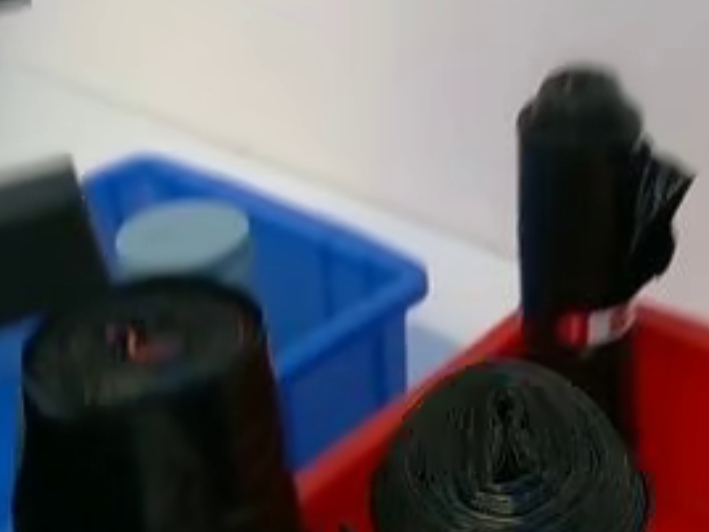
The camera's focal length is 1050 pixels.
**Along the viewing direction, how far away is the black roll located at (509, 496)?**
About 13.1 cm.

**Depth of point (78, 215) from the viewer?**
About 13.2 cm.

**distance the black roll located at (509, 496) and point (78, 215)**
About 6.4 cm.

